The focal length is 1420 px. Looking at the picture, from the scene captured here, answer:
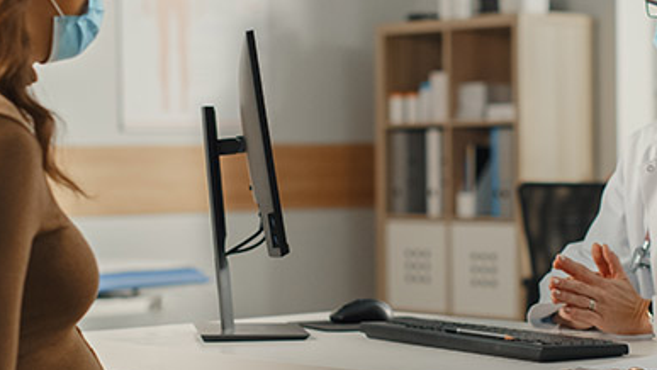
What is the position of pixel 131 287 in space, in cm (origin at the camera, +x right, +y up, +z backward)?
(-66, -34, -477)

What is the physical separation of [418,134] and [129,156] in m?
1.17

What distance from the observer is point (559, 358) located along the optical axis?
6.59 feet

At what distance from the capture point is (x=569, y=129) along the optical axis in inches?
215

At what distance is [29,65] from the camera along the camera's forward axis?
162 centimetres

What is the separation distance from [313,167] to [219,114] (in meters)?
0.48

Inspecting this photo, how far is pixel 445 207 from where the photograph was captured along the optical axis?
558cm

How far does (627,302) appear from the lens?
2391 mm

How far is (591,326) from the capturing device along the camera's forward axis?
2440 mm

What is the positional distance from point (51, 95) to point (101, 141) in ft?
0.89

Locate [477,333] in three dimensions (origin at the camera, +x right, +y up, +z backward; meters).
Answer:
(0.23, -0.23, -2.18)

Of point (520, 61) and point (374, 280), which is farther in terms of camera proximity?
point (374, 280)

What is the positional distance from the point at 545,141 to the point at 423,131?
1.92 ft

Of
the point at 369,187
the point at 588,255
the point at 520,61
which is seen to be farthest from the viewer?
the point at 369,187

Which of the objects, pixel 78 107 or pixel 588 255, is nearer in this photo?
pixel 588 255

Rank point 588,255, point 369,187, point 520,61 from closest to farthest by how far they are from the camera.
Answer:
point 588,255
point 520,61
point 369,187

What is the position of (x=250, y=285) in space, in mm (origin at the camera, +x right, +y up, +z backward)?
(-320, -414, -5828)

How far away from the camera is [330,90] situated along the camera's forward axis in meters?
6.05

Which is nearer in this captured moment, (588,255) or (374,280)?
(588,255)

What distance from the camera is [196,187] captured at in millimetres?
5682

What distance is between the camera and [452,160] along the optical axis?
18.2 feet

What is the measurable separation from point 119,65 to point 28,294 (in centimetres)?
396

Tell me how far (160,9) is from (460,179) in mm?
1345
